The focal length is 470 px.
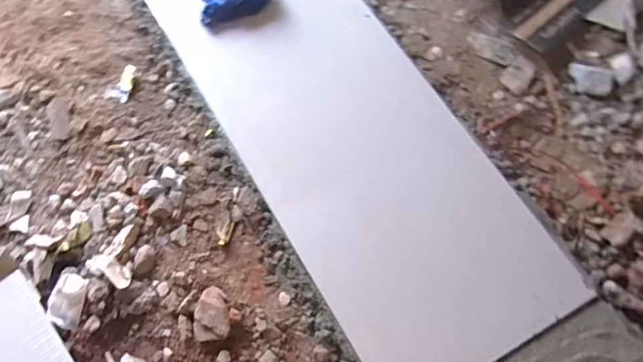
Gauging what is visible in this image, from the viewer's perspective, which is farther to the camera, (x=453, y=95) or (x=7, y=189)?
(x=453, y=95)

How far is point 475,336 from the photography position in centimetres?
119.2

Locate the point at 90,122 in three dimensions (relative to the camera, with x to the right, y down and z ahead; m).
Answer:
(-0.690, -0.174, 1.351)

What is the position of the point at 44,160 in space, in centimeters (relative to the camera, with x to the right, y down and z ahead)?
(-81.2, -6.2, 130.7)

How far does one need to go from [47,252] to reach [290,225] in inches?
26.07

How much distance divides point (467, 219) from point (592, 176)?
0.415 metres

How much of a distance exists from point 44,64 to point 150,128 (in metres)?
0.414

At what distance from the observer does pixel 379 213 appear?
131.8cm

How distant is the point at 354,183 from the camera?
4.409ft

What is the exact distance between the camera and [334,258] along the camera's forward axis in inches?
50.07

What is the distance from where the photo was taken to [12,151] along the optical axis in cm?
129.1

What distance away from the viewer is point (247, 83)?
4.631 feet

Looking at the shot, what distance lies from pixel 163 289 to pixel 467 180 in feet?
2.841

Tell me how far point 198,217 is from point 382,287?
530 millimetres

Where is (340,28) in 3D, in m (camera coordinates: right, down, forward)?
(0.053, -0.477, 1.515)

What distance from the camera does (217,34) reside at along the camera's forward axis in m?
1.458

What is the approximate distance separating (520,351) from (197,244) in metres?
0.858

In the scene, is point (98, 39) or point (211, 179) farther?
point (98, 39)

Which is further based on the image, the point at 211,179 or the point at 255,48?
the point at 255,48

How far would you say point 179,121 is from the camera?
4.537 ft

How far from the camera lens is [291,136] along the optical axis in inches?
54.29
